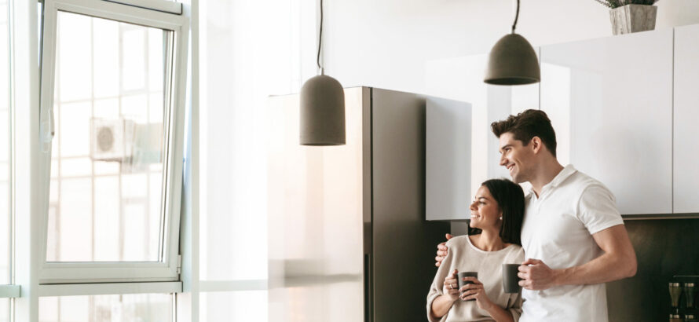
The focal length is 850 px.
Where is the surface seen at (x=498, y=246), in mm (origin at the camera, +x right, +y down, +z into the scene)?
(541, 310, 3092)

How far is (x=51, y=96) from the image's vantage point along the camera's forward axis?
12.1 ft

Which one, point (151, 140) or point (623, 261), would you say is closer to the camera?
point (623, 261)

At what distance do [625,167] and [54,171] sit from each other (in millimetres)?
2399

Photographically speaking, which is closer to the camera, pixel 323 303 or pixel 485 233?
pixel 485 233

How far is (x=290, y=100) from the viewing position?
12.5 ft

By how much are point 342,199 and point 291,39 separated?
1.41 metres

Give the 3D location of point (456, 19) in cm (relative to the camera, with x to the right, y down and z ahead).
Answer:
(52, -69, 412)

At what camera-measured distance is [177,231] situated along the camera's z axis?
4164 mm

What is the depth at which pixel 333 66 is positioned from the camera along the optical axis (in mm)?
4590

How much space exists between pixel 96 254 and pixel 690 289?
100 inches

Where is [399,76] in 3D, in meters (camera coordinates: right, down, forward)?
(0.25, -0.43, 4.32)

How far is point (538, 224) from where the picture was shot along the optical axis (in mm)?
2889

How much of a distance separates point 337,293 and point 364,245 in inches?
10.2

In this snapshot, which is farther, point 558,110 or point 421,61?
point 421,61

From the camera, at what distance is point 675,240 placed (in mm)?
3355

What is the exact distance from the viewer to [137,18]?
13.1 ft

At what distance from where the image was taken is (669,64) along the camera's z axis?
3.04 metres

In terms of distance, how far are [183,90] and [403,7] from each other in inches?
46.8

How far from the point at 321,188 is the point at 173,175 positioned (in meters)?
0.85

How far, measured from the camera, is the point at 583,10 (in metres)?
3.69

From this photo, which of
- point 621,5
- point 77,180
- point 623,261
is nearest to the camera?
point 623,261

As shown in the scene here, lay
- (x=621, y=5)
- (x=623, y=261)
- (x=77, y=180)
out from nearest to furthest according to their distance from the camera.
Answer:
1. (x=623, y=261)
2. (x=621, y=5)
3. (x=77, y=180)
